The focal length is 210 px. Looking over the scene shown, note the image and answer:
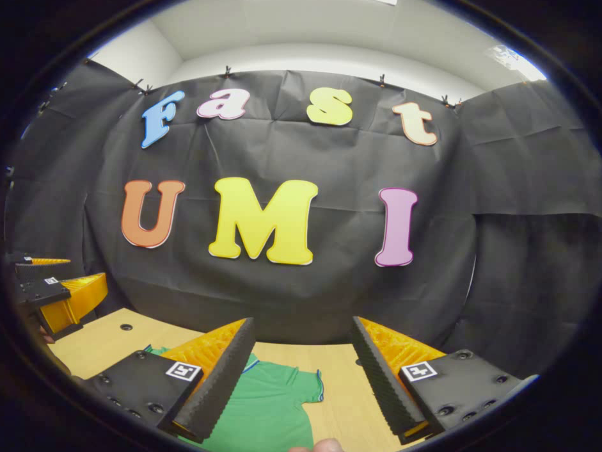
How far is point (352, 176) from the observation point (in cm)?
70.1

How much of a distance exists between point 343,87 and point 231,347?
1105 mm

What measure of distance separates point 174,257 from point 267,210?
393mm

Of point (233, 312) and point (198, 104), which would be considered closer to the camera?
point (233, 312)

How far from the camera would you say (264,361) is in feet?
1.651

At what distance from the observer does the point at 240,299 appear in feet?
2.095

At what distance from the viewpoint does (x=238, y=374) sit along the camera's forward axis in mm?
86

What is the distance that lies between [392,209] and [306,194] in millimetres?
303

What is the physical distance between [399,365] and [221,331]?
112 millimetres

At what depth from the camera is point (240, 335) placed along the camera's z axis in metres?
0.113

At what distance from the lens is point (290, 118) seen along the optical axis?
28.58 inches

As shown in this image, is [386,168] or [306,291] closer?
[306,291]

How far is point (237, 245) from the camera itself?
65.7 centimetres

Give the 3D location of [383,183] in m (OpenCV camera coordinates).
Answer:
(0.302, -0.179, 0.695)

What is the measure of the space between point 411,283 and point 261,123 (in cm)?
90.7

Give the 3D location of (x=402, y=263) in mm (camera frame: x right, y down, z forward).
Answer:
(355, 147, 645)

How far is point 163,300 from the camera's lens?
0.601 meters

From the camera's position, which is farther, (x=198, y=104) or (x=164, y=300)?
(x=198, y=104)

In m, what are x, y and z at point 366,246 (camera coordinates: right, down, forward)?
(0.221, 0.076, 0.657)

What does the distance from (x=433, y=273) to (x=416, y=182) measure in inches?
15.99

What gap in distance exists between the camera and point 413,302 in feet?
2.124
